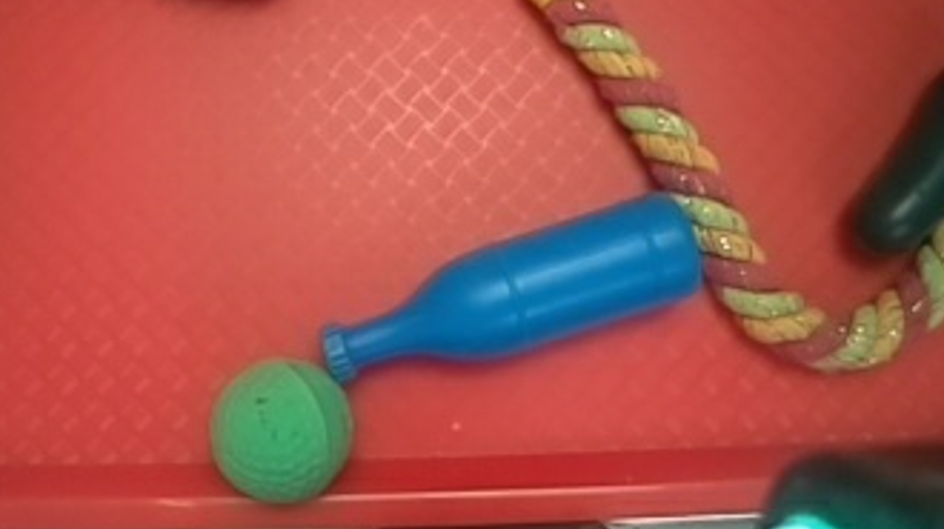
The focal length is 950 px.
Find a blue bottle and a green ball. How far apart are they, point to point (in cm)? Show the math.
Blue bottle: at (522, 293), depth: about 26.3 cm
Green ball: at (281, 430), depth: about 25.7 cm
Difference across the image: about 7.6 cm
Depth difference = 26.3 - 25.7 = 0.6 cm
Distance = sqrt(difference across the image^2 + depth difference^2) = sqrt(7.6^2 + 0.6^2) = 7.6 cm
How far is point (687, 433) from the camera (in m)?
0.289
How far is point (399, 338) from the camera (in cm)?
26.9
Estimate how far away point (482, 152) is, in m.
0.294
